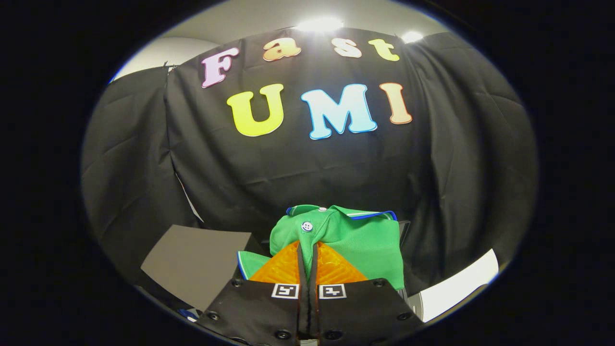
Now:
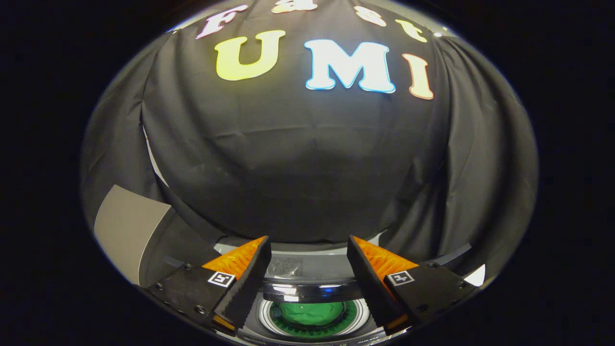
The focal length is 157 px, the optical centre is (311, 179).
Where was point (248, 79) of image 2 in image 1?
[265, 134]
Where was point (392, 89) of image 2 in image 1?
[374, 127]
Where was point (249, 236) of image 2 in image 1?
hidden
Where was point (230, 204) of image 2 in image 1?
[263, 235]
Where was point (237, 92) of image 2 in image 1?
[258, 146]
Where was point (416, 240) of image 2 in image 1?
[425, 243]
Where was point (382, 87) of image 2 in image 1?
[367, 127]
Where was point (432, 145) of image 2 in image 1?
[419, 161]
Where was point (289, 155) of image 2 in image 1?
[307, 192]
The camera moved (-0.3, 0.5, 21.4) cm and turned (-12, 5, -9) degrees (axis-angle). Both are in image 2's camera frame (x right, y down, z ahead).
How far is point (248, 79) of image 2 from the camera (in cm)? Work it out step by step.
Same point in image 1: (265, 134)
Lens distortion: too large to triangulate
Estimated depth ~ 47.4 cm
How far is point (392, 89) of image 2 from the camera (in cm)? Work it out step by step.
Same point in image 1: (374, 127)
Lens distortion: too large to triangulate
Estimated depth ~ 48.9 cm
